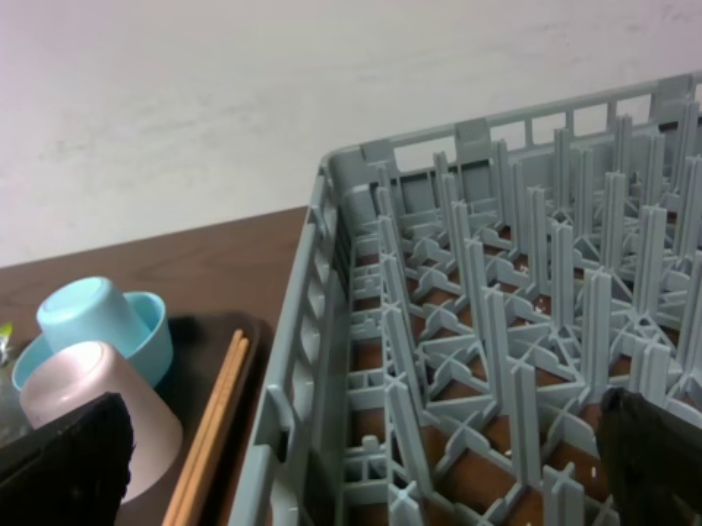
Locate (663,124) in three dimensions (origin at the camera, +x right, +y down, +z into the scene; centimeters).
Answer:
(27.2, -12.0, 40.7)

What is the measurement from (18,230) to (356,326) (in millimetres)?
566

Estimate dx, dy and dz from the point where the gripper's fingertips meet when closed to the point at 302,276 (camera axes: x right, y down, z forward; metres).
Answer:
(-0.029, -0.026, 0.185)

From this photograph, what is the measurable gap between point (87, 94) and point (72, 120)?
4.2 cm

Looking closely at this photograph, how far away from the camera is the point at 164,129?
0.583 meters

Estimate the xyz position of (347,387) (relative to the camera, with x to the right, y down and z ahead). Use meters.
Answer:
(-0.002, 0.084, 0.318)

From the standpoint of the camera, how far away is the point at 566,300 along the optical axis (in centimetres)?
31.8

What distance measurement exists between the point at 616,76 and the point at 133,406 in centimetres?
57.0

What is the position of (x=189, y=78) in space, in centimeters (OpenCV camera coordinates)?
(-18.8, -21.5, 55.0)

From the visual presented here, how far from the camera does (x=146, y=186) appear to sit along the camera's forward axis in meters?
0.622

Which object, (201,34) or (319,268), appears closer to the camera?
(319,268)

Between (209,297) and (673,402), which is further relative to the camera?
(209,297)

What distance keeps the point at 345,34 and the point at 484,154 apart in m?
0.207

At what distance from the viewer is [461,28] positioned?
508 mm

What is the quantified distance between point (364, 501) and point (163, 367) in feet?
0.651

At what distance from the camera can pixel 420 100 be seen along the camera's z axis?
0.547m

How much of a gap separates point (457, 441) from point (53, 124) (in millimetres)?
602

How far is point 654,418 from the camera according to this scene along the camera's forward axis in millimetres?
76

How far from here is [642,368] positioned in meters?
0.242

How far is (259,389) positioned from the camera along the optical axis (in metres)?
0.359

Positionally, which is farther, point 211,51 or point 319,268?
point 211,51

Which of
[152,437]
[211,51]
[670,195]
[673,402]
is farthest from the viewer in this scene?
[211,51]

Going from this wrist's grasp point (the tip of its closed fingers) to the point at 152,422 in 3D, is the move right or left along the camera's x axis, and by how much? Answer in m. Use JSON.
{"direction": "left", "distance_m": 0.125}

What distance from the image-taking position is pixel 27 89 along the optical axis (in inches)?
22.38

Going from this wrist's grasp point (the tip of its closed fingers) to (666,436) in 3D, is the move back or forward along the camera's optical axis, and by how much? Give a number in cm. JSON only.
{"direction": "back", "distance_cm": 2.3}

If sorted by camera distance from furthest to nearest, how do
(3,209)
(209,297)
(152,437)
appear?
1. (3,209)
2. (209,297)
3. (152,437)

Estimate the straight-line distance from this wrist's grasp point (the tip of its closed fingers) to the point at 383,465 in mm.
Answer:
185
